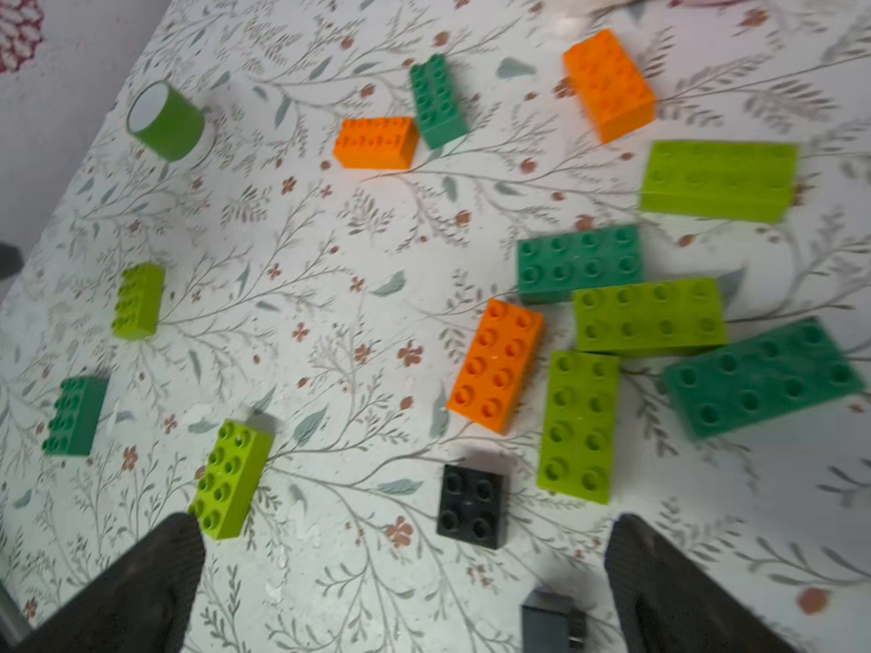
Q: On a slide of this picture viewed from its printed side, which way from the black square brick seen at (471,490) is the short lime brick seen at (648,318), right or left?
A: right
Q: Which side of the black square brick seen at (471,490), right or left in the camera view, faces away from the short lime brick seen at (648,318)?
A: left
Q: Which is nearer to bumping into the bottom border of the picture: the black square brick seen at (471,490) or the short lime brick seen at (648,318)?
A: the black square brick
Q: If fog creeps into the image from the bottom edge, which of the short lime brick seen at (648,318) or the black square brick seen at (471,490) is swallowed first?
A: the black square brick
